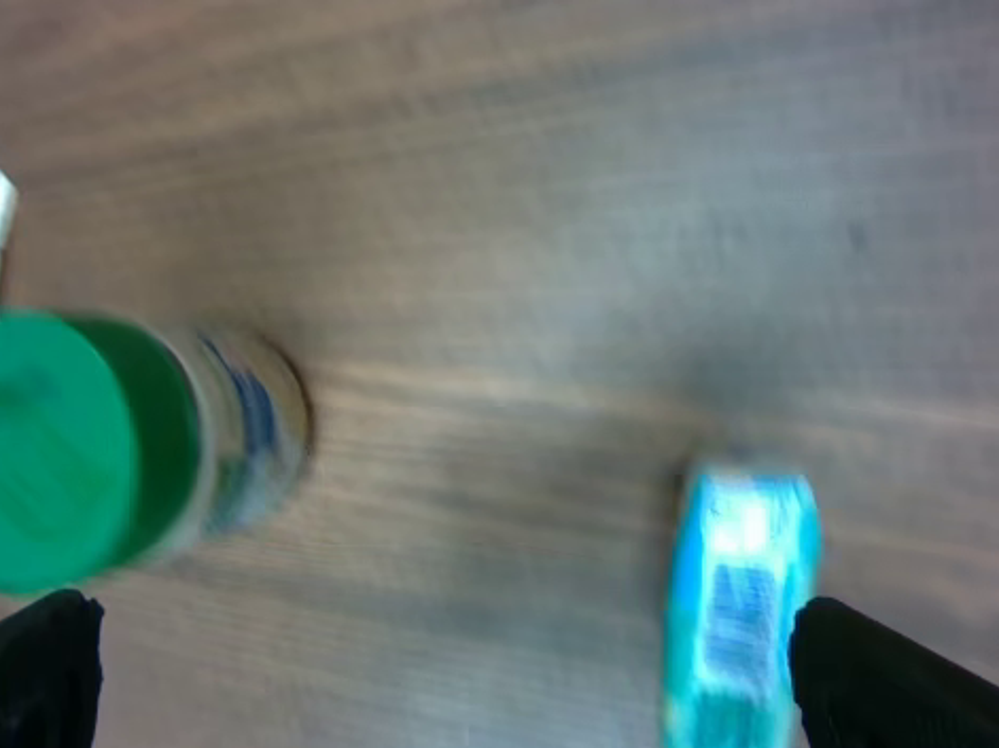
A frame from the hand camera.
Compared with the gripper, is the smooth green plastic lid farther left?
A: Yes B: No
Answer: A: Yes
Which way must the teal packet move to reach the smooth green plastic lid, left or right?
A: right B: left
Answer: B: left
moving the gripper 0.93 inches forward: do the fingertips end up short of the teal packet?
A: No B: Yes
Answer: B: Yes
Does the smooth green plastic lid need to move down or up in the image so that it reaches the teal packet?
A: down B: up
Answer: A: down
